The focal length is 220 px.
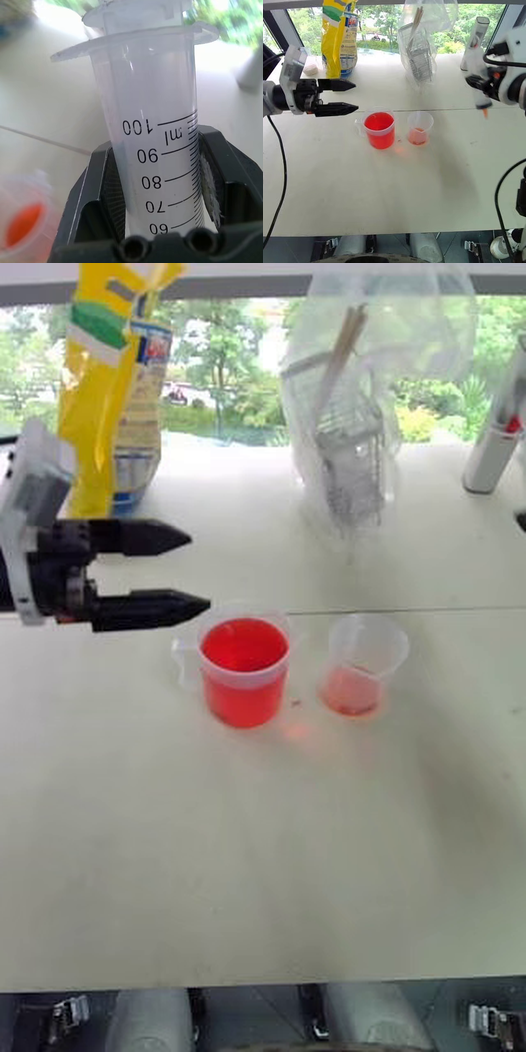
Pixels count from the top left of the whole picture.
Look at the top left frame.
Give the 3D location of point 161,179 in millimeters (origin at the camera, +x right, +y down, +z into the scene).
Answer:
(10, 16, 74)

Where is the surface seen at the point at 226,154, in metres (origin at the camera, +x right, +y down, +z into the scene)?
(0.029, 0.007, 0.066)

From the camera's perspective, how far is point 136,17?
0.217 feet

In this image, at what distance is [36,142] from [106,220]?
27.9 cm

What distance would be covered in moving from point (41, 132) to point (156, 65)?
0.294 metres

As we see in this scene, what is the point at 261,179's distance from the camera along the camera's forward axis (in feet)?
0.196

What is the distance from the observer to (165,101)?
2.62 inches

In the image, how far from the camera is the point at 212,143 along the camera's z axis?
7.2 cm

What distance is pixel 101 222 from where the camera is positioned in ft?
0.205

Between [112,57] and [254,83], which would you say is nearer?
[112,57]

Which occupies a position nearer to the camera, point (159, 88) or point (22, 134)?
point (159, 88)

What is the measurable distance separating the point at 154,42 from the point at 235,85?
1.409 ft

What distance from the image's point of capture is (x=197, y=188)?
0.262 feet

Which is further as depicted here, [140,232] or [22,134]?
[22,134]

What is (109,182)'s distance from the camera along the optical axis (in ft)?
0.232

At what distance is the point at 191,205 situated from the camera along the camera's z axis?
80mm

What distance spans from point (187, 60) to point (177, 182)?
0.134ft
